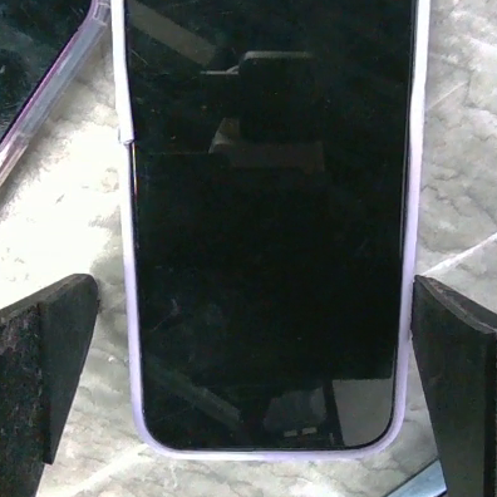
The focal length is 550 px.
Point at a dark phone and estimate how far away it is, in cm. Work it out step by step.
Position in the image: (271, 8)
Edges: (132, 187), (408, 187)
Size in the image = 408 − 132 = 276 px
True size ≈ 7.1 cm
Depth = focal length × true size ÷ size in the image = 550 × 7.1 ÷ 276 = 14.1 cm
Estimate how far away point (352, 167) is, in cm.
14.0
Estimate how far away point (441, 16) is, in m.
0.14
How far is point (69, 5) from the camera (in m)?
0.13
